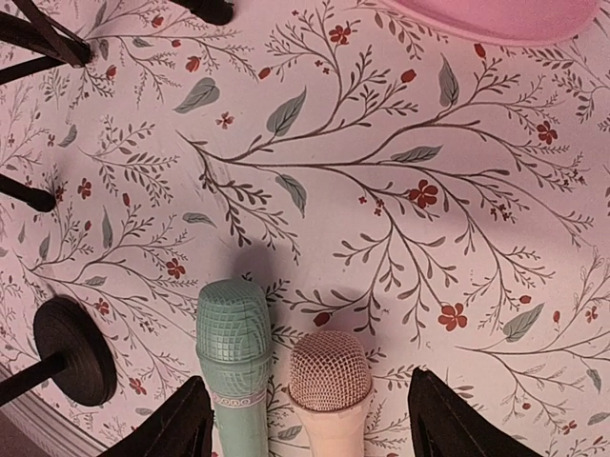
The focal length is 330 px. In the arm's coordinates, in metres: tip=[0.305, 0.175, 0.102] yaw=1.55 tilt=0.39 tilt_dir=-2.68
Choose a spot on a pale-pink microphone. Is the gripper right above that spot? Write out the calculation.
Pale-pink microphone: at (331, 380)
Where the gripper would land: (339, 299)
Offset right in the image ≈ 0.001 m
Offset up in the image ≈ -0.029 m
Image right, in the arm's axes = (cos(yaw), sin(yaw)) = (cos(1.55), sin(1.55)) = (0.021, 1.000)
Image up, in the arm's axes = (-sin(yaw), cos(yaw)) = (-1.000, 0.021)
Move = offset right × image right + offset up × image up = 0.001 × (0.021, 1.000) + (-0.029) × (-1.000, 0.021) = (0.029, 0.000) m
New position = tip + move = (0.305, 0.175) + (0.029, 0.000) = (0.334, 0.175) m
Distance to move = √(0.029² + 0.000²) = 0.029 m
Lined up (within 0.02 m)? 0.029 ≥ 0.02, so no
